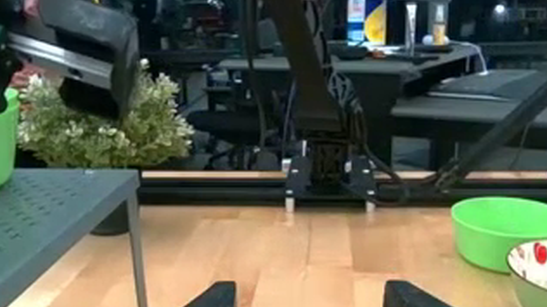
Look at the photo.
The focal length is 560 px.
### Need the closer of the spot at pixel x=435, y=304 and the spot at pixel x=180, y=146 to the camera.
The spot at pixel x=435, y=304

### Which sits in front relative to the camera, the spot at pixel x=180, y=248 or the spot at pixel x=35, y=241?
The spot at pixel x=35, y=241

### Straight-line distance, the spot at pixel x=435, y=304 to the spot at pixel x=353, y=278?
47.3 cm

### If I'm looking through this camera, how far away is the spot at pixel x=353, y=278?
55.2 cm

